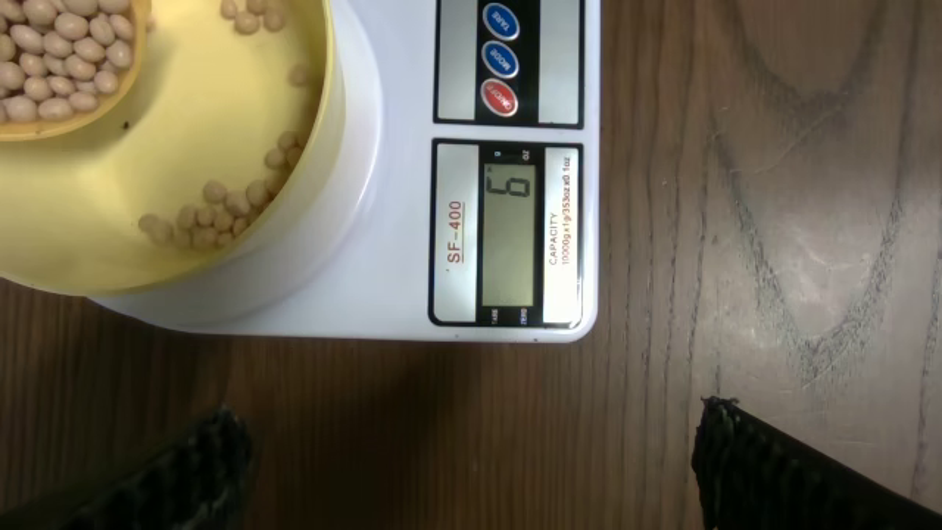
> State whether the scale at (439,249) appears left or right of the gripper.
left
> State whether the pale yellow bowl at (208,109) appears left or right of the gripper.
left
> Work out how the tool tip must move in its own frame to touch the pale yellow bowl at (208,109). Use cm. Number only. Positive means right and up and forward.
-8.7, 5.0, 9.1
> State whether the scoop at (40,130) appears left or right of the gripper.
left
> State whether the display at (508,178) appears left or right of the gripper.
right
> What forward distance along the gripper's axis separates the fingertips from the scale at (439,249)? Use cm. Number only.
8.8
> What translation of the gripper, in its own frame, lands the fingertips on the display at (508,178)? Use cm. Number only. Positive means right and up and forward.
1.3, 2.3, 10.2
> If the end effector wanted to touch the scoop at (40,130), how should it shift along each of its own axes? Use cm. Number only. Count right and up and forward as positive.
-13.1, 4.6, 7.6
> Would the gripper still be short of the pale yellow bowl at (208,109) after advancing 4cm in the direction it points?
Yes
